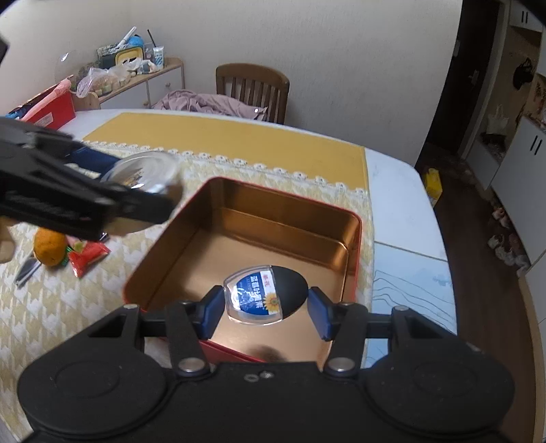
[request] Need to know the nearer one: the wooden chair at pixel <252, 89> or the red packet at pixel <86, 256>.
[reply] The red packet
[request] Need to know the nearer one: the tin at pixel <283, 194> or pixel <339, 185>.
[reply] The tin at pixel <283, 194>
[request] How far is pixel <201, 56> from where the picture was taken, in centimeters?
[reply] About 102.6 centimeters
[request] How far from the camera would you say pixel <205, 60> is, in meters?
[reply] About 1.041 meters
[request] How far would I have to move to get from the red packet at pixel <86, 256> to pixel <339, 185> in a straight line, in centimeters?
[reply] About 38.7 centimeters
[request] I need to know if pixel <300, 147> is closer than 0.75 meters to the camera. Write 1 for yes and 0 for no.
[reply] 1
